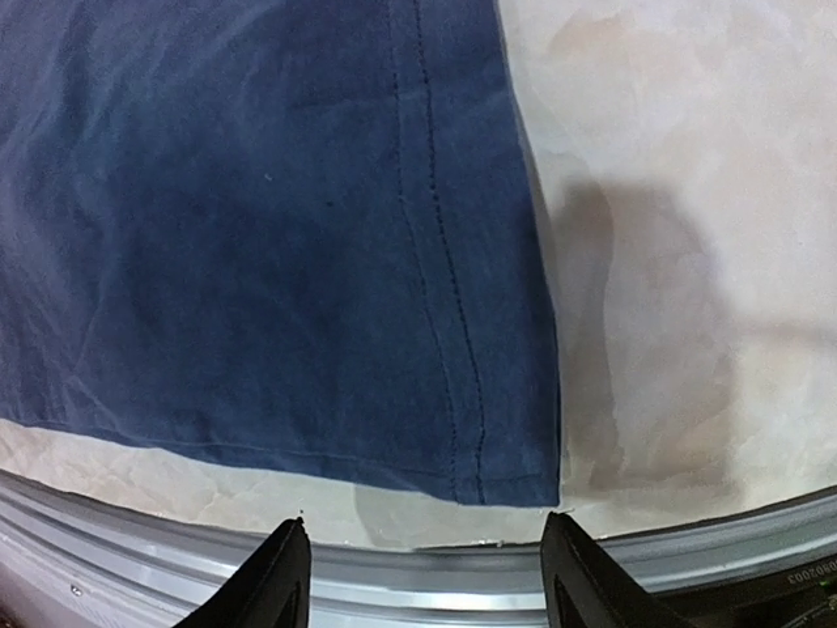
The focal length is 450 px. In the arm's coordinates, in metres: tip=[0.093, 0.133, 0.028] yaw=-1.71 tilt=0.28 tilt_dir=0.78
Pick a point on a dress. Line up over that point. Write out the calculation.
Dress: at (262, 236)
Where the gripper would land: (440, 495)
Error right in the image ~ -0.043 m
Error up in the image ~ 0.068 m
Image right, in the arm's axes = (cos(yaw), sin(yaw)) = (cos(-1.71), sin(-1.71)) = (-0.139, -0.990)
Image up, in the arm's axes = (-sin(yaw), cos(yaw)) = (0.990, -0.139)
Move = error right * image right + error up * image up = -0.043 * (-0.139, -0.990) + 0.068 * (0.990, -0.139) = (0.073, 0.033) m
Goal = tip + move = (0.093, 0.133) + (0.073, 0.033) = (0.166, 0.166) m
Distance to move = sqrt(0.073**2 + 0.033**2) = 0.080 m
Lined up before moving (within 0.02 m)? 0.080 >= 0.02, so no
